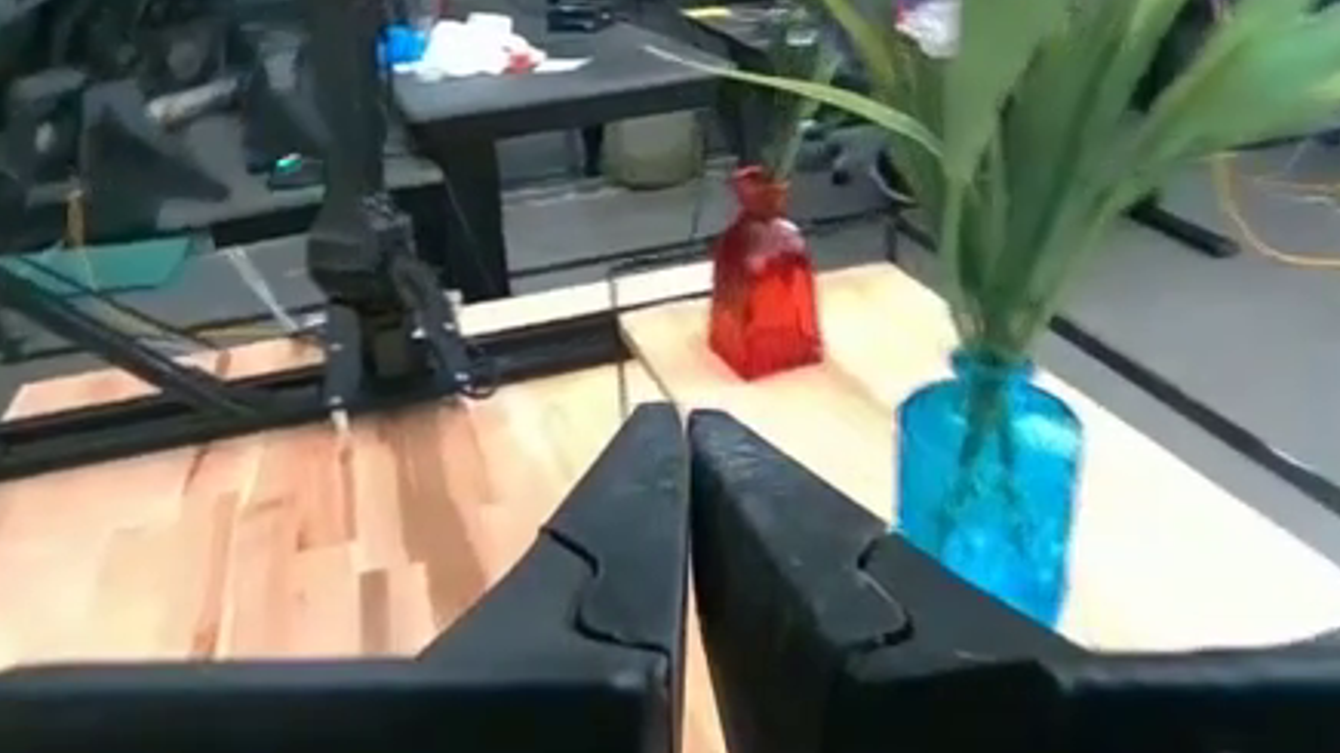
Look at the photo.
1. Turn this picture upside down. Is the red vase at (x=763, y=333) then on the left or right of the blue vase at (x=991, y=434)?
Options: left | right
right
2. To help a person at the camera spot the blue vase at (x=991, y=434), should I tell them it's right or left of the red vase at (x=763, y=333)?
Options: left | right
right
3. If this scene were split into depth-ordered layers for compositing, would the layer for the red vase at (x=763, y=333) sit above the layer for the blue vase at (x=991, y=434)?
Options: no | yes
no
